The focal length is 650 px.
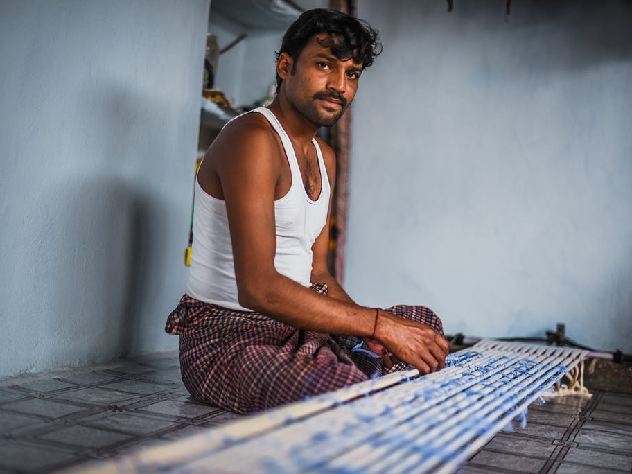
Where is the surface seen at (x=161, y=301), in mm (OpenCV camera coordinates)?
(-677, 285, 2837)

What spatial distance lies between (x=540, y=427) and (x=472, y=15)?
2.73 meters

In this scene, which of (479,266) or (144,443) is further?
(479,266)

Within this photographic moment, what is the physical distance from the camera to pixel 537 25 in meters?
3.68

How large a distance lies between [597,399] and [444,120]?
76.6 inches

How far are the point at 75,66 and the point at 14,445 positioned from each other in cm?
137

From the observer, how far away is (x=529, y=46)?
3.69 m

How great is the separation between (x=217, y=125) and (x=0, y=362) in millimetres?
1831

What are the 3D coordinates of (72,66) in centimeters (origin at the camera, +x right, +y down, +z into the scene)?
(-85, -59, 224)

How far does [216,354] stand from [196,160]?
1.49m

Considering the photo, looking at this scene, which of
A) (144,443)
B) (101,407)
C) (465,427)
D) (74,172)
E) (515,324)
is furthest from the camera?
(515,324)

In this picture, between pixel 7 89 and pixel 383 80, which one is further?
pixel 383 80

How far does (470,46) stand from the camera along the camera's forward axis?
153 inches

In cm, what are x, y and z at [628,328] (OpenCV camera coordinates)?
(161, 47, 333)

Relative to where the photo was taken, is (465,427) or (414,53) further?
(414,53)

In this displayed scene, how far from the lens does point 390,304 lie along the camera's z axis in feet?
13.2

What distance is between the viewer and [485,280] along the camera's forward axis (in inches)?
147

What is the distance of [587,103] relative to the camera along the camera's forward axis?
11.5 feet

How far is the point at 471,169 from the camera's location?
3.82 m

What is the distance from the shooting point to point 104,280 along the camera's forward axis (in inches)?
97.1

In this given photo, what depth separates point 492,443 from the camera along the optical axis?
169 cm

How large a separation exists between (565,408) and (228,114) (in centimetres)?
208

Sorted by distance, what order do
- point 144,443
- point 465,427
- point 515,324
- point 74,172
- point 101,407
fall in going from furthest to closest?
point 515,324 → point 74,172 → point 101,407 → point 144,443 → point 465,427
